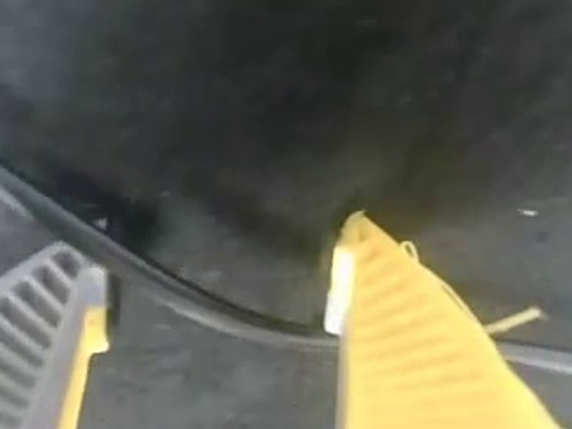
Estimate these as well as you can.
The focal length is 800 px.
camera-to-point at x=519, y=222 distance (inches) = 5.0
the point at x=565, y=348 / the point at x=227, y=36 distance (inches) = 3.8
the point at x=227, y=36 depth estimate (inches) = 3.6
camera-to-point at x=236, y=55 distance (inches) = 3.7
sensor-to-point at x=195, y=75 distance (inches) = 3.8
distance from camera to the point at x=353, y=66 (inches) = 3.9
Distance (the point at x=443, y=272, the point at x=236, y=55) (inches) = 2.2
